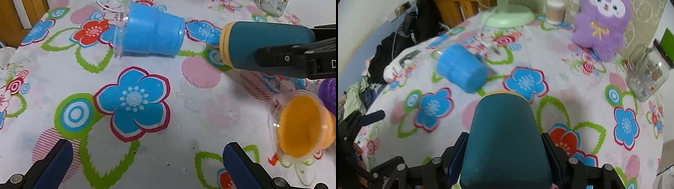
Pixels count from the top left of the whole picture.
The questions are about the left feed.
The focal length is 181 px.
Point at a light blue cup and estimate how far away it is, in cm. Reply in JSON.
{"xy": [151, 35], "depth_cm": 20.3}
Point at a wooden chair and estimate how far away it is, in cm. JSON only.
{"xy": [0, 12], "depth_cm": 50.0}
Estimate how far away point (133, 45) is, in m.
0.210
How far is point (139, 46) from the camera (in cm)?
21.0
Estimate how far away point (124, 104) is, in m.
0.197
